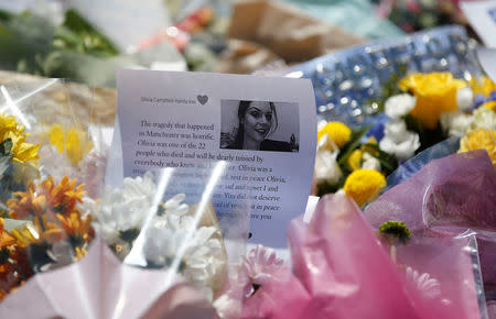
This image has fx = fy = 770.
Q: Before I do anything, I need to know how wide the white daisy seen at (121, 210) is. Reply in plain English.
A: Around 0.059 metres across.
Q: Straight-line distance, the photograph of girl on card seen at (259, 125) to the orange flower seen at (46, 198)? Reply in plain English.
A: approx 0.175 metres
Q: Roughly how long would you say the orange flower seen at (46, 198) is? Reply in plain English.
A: I make the orange flower seen at (46, 198) about 0.057 metres.
